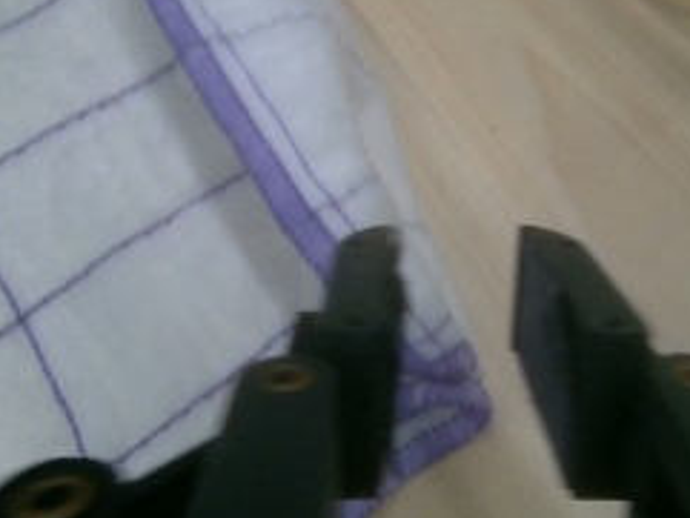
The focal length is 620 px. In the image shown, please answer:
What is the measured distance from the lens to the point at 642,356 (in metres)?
0.069

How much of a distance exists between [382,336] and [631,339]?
29 millimetres

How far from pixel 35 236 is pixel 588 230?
14.7cm

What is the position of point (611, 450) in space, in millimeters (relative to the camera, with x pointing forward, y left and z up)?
(72, -31, -23)

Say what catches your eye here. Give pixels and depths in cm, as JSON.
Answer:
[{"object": "cloth", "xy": [7, 178], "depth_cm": 18.3}]

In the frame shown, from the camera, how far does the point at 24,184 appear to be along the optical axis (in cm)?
18.2

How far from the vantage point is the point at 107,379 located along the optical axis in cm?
15.9

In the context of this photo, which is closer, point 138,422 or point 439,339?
point 439,339

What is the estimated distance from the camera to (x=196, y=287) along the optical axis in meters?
0.164

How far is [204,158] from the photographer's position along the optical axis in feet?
0.579

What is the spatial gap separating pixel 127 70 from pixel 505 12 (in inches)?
4.52

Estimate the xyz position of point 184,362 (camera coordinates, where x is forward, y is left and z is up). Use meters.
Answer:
(0.158, 0.039, -0.025)

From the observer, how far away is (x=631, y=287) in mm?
148

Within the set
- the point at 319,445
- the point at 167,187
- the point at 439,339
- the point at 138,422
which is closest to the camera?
the point at 319,445

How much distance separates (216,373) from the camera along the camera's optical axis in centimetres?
15.6

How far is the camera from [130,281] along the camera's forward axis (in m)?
0.167

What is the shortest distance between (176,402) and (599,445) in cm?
11.0
